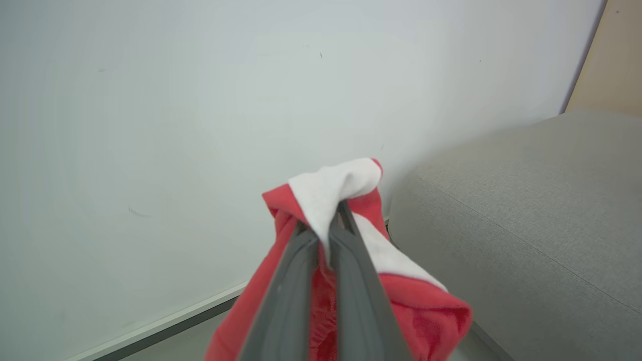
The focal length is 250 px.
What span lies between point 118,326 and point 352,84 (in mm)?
791

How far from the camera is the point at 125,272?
499 mm

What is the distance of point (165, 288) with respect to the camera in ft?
1.85

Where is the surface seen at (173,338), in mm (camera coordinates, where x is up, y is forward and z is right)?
(-375, 605, -376)

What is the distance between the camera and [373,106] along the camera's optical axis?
648mm

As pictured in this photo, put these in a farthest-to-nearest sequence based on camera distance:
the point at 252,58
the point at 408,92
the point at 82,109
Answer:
1. the point at 408,92
2. the point at 252,58
3. the point at 82,109

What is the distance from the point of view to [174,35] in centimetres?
38.2

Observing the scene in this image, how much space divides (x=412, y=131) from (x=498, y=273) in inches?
18.37

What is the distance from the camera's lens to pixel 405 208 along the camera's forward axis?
65.8 cm

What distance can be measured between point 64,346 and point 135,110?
54.7 centimetres

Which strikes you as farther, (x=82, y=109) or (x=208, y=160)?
(x=208, y=160)

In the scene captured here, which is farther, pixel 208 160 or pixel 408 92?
pixel 408 92

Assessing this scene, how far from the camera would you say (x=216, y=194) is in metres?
0.53

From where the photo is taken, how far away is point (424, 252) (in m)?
0.62

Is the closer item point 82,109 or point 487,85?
point 82,109

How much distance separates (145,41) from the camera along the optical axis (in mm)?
366

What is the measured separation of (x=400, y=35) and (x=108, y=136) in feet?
2.15

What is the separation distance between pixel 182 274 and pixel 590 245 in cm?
82.1

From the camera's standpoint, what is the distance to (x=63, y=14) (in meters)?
0.30

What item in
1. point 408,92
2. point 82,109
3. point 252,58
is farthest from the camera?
point 408,92

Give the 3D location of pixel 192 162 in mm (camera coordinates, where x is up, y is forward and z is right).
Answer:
(58, 478, -254)

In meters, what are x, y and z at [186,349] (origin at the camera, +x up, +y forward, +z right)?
(-0.389, 0.583, -0.330)

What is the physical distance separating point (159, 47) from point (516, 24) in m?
1.04
